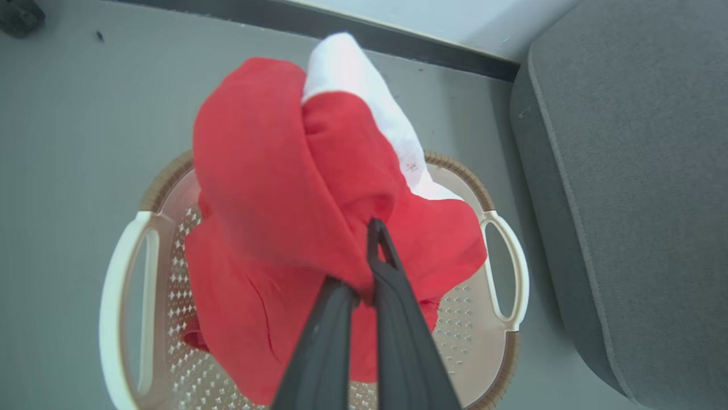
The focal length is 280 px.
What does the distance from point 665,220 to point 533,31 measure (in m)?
0.366

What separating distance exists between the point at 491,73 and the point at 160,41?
0.562m

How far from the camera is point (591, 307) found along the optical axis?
0.370m

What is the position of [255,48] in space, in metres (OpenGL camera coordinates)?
(-0.159, 0.244, -0.387)

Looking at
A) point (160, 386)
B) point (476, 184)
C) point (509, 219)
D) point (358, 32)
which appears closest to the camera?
point (160, 386)

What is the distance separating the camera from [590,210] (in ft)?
1.208

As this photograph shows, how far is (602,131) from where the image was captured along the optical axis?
351 mm

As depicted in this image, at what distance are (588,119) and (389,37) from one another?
320mm

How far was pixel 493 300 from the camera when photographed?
0.277 metres

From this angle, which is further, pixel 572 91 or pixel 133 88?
pixel 572 91

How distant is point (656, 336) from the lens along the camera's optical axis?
305 millimetres

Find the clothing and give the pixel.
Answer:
(284, 194)

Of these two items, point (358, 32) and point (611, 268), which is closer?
point (611, 268)

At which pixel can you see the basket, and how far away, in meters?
[123,274], 0.144 meters

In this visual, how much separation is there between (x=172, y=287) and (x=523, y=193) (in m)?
0.560

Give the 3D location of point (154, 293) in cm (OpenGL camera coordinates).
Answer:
(-13.3, -4.8, -16.8)

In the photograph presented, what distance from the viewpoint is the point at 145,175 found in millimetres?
305

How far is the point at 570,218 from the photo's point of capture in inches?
15.54

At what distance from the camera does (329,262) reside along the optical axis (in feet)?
0.272
